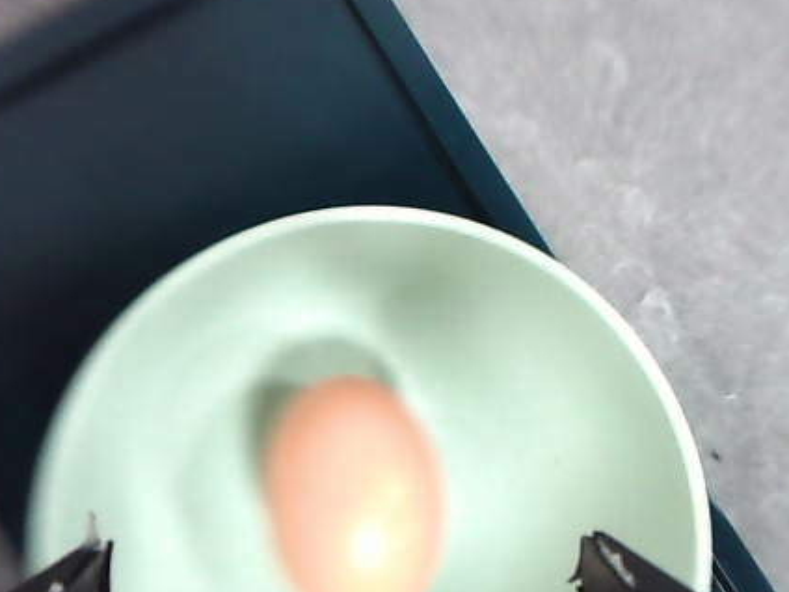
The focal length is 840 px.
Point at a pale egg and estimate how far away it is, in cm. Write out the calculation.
Position in the image: (354, 481)
Opposite edges: (272, 520), (442, 486)
Span in the image = √((442 − 272)² + (520 − 486)²) = 173 px
Actual span ≈ 4.4 cm
Distance = focal length × actual span / span in the image = 840 × 4.4 / 173 = 21.4 cm
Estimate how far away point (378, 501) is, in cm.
20.1
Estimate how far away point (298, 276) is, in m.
0.198
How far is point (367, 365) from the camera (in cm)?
22.5
